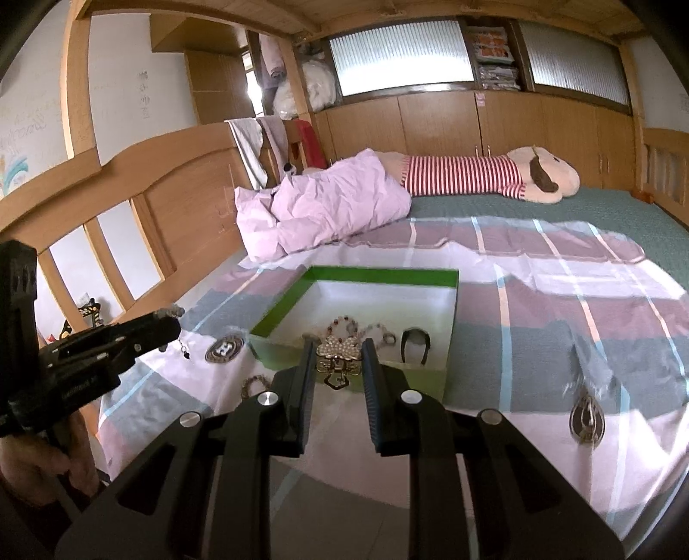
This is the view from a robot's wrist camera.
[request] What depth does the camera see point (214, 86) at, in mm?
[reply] About 1799 mm.
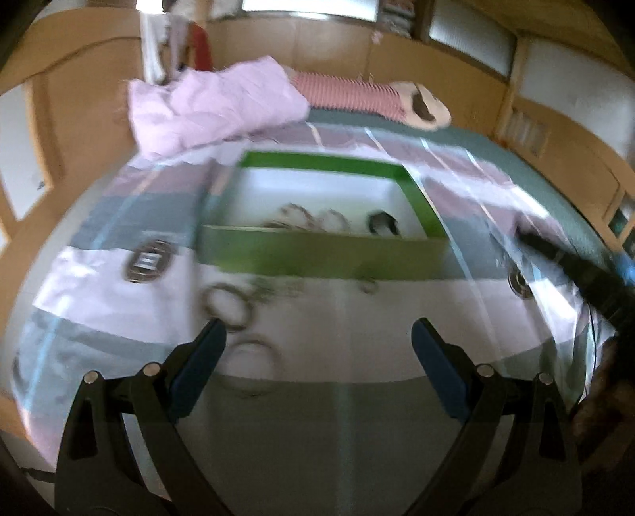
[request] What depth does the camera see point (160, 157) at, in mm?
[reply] About 467 mm.
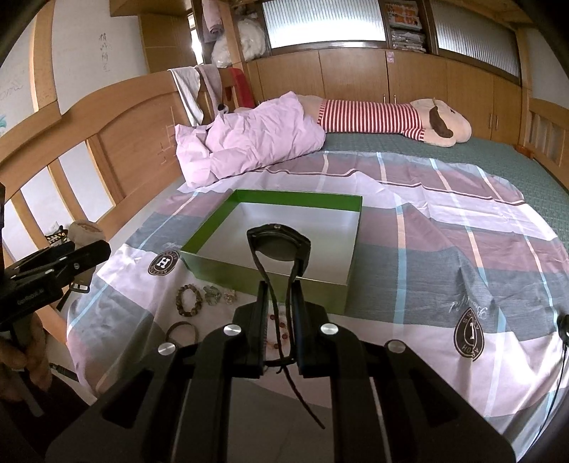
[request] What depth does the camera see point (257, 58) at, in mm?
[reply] About 1041 mm.
